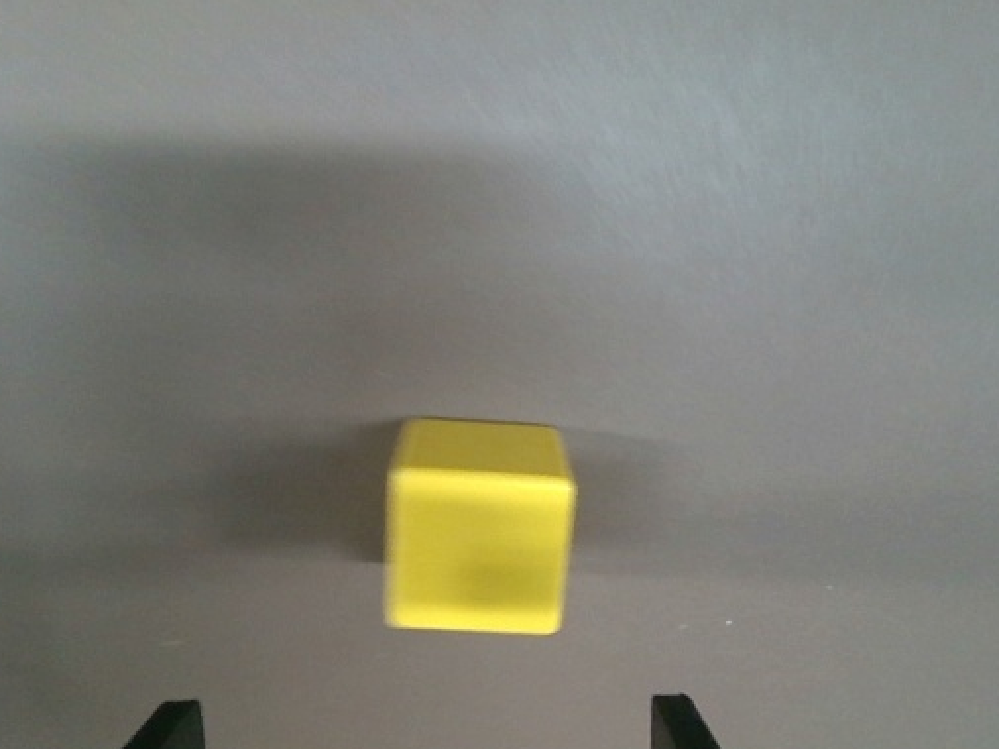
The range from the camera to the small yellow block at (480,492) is 0.207m.
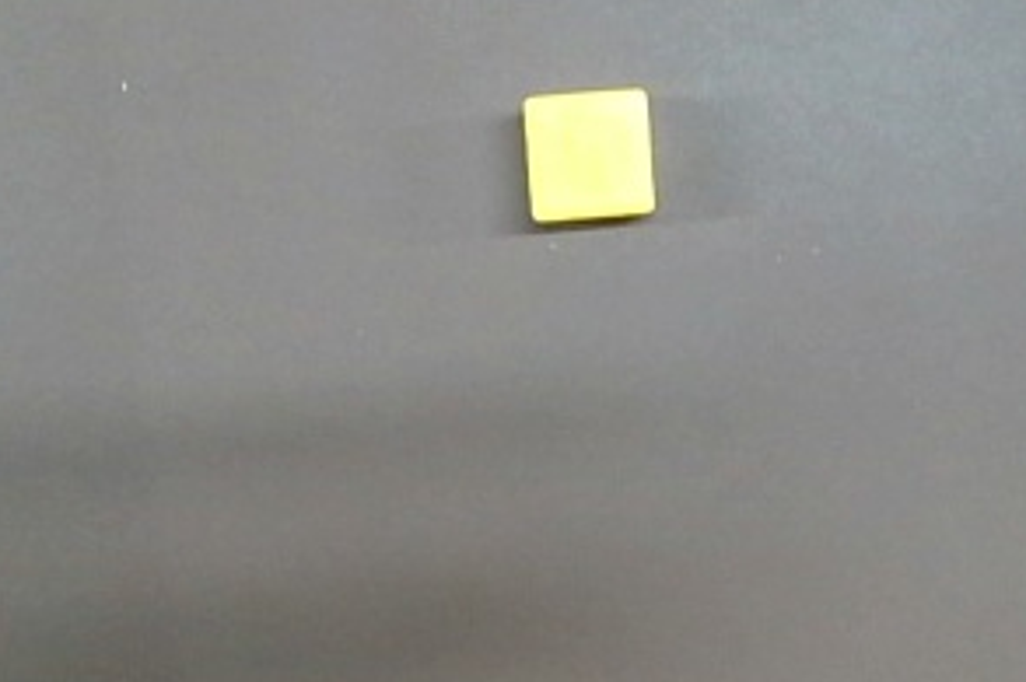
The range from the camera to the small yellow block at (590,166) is 0.552m.
